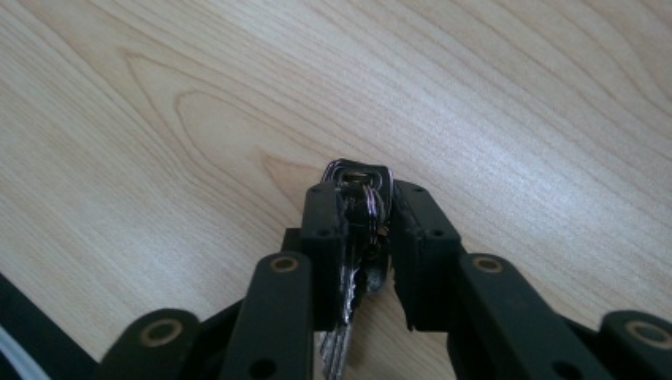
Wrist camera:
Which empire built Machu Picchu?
The Inca Empire

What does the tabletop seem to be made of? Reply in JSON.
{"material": "wood"}

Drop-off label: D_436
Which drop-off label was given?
The drop-off label given is D_436.

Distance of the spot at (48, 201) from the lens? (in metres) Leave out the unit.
0.137

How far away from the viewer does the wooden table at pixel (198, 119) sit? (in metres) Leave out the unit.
0.131

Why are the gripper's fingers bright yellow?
They're black, not yellow.

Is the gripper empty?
No, it is holding a bunch of keys.

